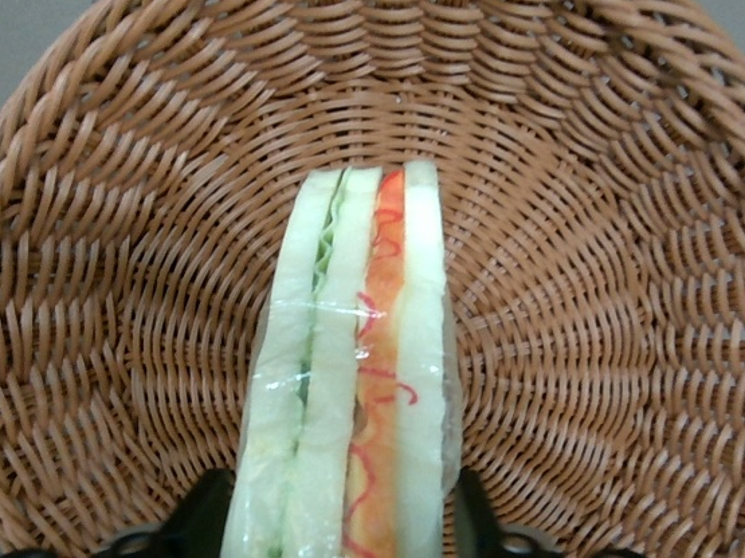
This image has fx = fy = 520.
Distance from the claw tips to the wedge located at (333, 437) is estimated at 47mm.
